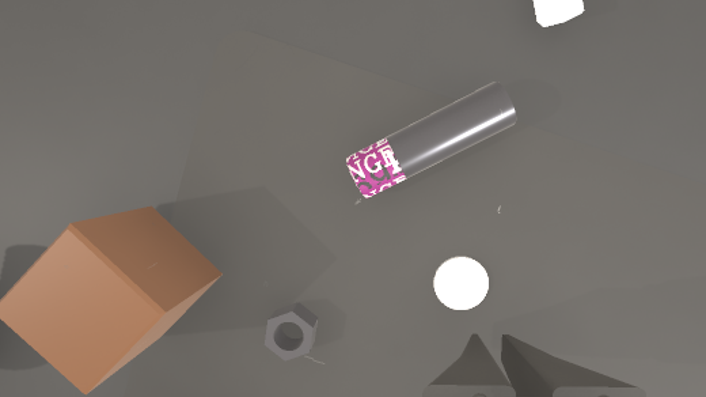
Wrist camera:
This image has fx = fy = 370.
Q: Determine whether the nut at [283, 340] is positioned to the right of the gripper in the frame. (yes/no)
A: No.
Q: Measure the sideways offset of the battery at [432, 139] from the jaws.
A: It's 26 mm to the left.
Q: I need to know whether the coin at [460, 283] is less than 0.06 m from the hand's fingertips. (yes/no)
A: Yes.
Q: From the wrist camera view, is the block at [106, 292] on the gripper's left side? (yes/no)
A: Yes.
